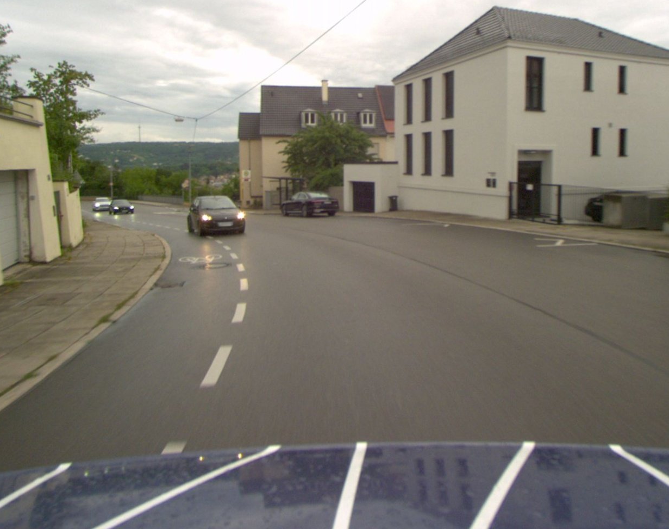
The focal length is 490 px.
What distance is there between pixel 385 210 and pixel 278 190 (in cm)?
1525

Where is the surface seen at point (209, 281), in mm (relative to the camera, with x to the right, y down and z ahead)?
(-2323, 285, 9747)

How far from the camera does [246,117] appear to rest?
4962cm

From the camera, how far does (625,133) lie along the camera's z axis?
874 inches

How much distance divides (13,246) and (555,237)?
1438 centimetres

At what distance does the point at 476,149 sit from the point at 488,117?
1.62 m

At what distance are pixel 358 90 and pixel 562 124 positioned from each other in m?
32.0

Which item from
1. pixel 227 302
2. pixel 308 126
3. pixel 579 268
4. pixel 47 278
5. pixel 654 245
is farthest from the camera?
pixel 308 126

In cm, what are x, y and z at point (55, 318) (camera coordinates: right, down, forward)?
(-384, 70, 732)

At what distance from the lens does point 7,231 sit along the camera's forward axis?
10.7 metres

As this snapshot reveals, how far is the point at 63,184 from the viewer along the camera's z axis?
13130mm

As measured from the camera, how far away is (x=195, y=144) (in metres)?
65.9

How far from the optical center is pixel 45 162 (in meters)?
11.7

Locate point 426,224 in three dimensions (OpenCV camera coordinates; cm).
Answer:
(397, -173, 2060)

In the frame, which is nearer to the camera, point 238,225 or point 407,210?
point 238,225

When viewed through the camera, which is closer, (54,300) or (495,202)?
(54,300)

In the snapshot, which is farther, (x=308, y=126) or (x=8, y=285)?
(x=308, y=126)

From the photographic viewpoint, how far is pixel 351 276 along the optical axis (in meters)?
9.48

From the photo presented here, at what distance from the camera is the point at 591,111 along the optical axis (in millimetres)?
21045

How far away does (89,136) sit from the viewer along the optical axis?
16992 millimetres

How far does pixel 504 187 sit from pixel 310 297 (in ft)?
49.4

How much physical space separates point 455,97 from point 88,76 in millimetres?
15707

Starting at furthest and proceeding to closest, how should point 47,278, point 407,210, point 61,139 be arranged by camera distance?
point 407,210, point 61,139, point 47,278
